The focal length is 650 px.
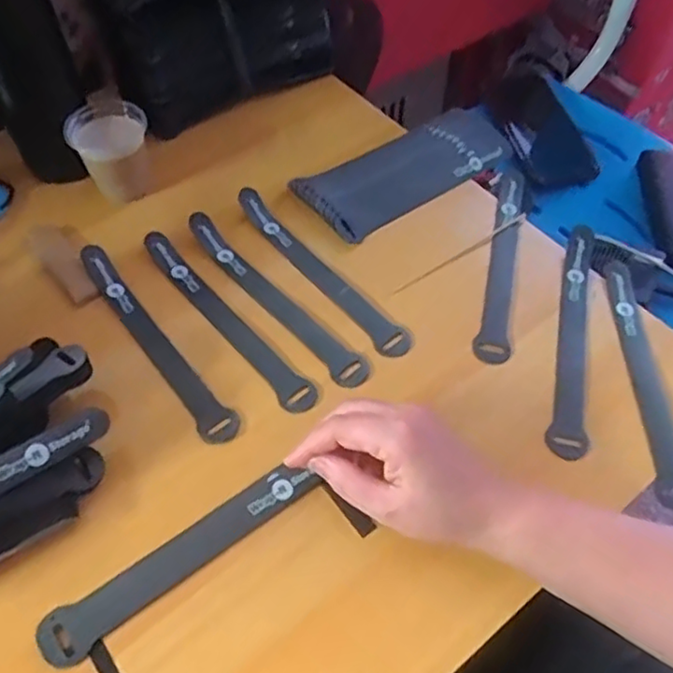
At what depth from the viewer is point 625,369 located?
47.8cm

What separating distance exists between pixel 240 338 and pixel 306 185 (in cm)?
17.2

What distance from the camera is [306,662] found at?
0.365 meters

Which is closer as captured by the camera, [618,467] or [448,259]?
[618,467]

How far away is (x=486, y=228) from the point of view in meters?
0.562

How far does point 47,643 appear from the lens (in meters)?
0.365

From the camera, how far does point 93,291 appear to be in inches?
20.43

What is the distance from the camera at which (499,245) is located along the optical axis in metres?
0.556

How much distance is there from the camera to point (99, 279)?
0.524 meters

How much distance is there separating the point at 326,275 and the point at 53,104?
29.2cm

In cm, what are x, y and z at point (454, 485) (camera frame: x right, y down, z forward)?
(6.7, 8.4, 36.8)

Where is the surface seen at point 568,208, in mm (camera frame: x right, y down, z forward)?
(259, -142, 728)

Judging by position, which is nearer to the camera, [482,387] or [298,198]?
[482,387]

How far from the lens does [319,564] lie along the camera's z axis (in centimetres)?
38.8

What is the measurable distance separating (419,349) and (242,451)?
0.150m

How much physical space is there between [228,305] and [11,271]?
18.7 centimetres

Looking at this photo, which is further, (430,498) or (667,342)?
(667,342)

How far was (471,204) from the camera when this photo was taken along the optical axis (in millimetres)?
580

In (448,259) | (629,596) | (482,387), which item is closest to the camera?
(629,596)

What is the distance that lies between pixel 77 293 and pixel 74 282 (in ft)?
0.040

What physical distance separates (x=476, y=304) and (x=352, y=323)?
0.096m

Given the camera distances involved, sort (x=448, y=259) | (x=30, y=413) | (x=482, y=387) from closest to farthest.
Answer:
1. (x=30, y=413)
2. (x=482, y=387)
3. (x=448, y=259)

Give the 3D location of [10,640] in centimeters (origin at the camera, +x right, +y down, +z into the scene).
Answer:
(-18.3, 17.1, 36.6)
